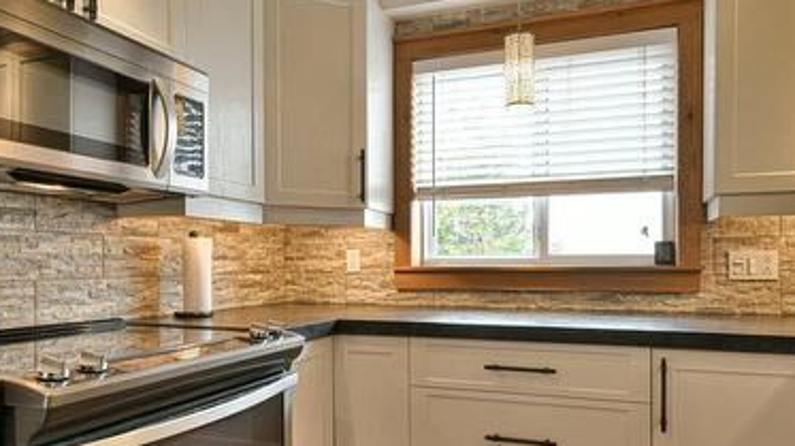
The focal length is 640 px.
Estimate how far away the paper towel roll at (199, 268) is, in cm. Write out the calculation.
Edges: (198, 232), (197, 316)
True size ≈ 30.1 cm
Apparent size = √((198 - 197)² + (316 - 232)²) = 84 px
Distance = focal length × true size / apparent size = 640 × 30.1 / 84 = 229.3 cm
